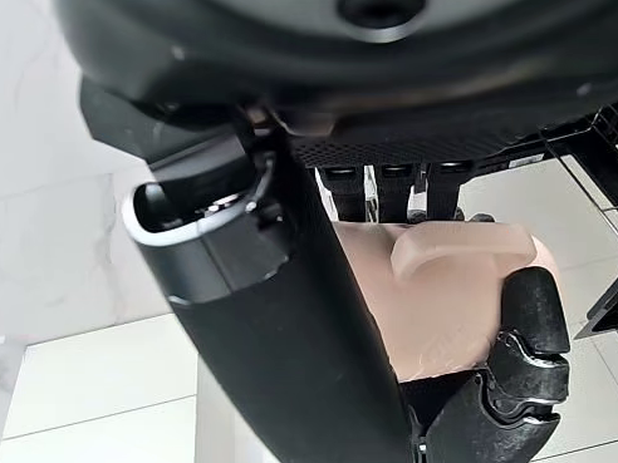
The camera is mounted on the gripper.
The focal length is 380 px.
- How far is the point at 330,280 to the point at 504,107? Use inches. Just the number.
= 1.9
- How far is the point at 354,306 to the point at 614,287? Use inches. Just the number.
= 16.0
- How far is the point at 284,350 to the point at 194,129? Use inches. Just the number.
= 2.0
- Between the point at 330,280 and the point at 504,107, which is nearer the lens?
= point at 504,107
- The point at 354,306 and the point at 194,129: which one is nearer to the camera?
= point at 194,129
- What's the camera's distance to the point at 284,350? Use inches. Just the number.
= 3.4
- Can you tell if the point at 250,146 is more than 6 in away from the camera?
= No
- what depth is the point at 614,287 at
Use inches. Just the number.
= 14.1
